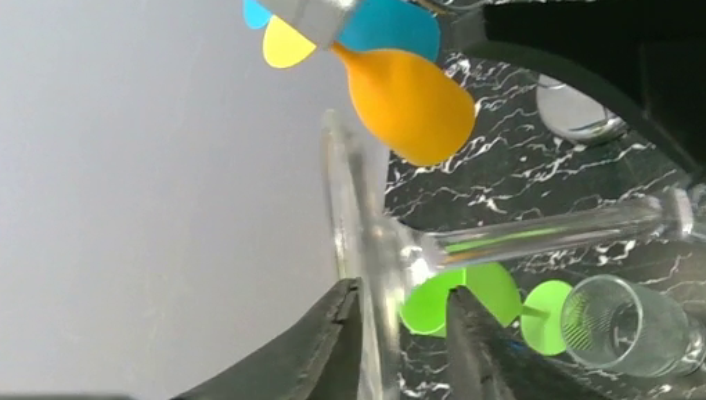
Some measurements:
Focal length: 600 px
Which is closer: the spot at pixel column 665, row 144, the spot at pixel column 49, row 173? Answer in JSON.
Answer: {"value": "spot at pixel column 665, row 144"}
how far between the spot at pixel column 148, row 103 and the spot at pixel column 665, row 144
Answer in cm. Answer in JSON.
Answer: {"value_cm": 63.7}
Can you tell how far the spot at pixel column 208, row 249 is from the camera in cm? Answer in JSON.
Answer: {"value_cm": 71.6}
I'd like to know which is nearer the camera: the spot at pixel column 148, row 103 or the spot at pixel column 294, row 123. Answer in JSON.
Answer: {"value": "spot at pixel column 148, row 103"}
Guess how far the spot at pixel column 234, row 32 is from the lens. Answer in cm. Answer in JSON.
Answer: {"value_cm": 79.7}
